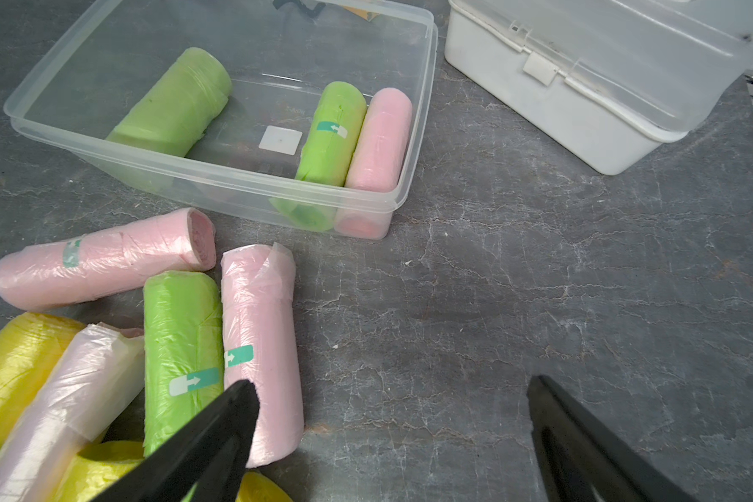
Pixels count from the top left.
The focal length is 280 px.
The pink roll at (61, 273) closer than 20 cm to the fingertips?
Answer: No
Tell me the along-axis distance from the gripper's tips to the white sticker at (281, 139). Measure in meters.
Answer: Roughly 0.268 m ahead of the tips.
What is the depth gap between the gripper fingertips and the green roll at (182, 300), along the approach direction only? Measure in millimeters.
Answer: That'd be 104 mm.
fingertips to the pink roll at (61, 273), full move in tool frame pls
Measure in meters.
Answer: The gripper should go 0.247 m left, 0.028 m down and 0.115 m forward.
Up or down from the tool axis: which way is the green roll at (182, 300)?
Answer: Shift down.
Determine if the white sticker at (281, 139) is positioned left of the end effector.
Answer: Yes
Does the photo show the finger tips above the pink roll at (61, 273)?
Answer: No.
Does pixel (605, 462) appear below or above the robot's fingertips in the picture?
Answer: In the picture, pixel (605, 462) is below the robot's fingertips.
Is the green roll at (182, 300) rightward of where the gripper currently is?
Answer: No
